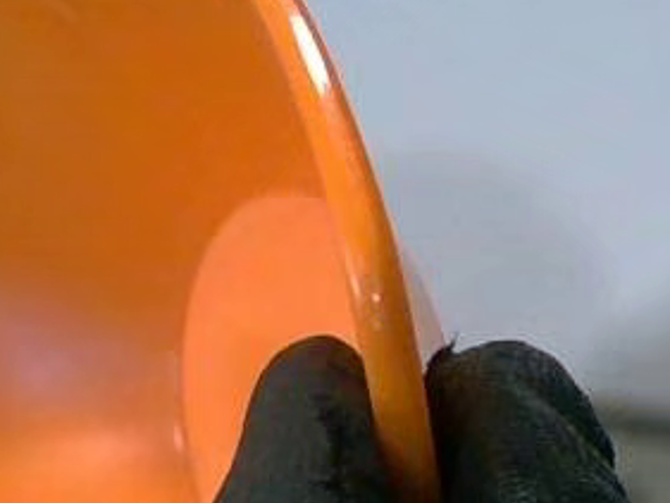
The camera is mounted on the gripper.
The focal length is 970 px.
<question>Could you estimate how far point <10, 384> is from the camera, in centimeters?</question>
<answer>21.4</answer>
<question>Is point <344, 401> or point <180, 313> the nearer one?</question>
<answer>point <344, 401></answer>
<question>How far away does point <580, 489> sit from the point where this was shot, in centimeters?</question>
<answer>6.5</answer>
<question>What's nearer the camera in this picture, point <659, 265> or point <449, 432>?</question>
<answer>point <449, 432></answer>
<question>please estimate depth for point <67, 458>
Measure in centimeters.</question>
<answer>21.4</answer>
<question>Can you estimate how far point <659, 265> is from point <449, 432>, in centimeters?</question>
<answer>21.2</answer>
